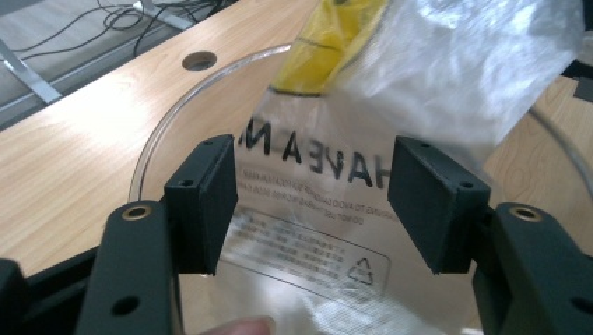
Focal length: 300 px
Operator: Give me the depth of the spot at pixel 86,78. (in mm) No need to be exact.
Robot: 1428
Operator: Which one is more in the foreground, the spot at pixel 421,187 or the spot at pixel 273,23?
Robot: spot at pixel 421,187
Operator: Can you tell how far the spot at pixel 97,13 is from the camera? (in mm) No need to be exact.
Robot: 1790
